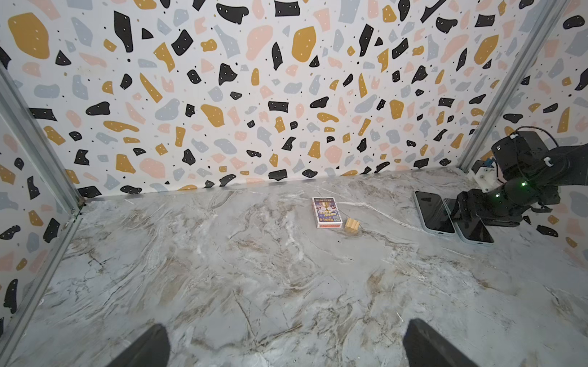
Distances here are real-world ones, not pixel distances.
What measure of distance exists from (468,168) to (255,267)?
2.715 ft

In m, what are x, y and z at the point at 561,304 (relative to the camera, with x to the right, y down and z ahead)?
(0.529, 0.224, 0.484)

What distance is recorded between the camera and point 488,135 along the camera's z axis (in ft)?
2.691

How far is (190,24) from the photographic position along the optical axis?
485 mm

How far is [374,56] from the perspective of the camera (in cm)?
61.5

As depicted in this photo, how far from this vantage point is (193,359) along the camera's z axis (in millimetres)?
350

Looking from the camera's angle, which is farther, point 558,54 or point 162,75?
point 558,54

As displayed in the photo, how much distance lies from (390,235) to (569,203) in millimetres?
480

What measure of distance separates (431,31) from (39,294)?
3.169 ft

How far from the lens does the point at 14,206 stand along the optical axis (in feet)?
1.466

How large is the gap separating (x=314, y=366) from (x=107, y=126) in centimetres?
61.5

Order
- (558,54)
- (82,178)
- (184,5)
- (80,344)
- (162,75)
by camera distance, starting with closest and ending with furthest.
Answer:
(80,344), (184,5), (162,75), (82,178), (558,54)

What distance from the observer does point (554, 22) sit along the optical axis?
0.657 m

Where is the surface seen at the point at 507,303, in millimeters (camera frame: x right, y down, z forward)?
(416, 219, 475)

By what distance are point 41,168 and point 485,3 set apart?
3.506 ft

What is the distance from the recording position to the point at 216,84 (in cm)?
55.4

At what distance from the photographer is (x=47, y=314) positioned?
378mm

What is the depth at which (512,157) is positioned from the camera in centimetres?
49.2

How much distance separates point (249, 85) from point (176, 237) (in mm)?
363

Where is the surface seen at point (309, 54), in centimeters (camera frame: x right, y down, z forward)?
(3.5, -27.3, 57.5)

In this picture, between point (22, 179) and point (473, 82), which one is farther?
point (473, 82)

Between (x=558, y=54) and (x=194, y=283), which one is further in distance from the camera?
(x=558, y=54)

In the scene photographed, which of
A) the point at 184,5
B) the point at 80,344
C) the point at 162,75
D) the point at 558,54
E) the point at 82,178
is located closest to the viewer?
the point at 80,344
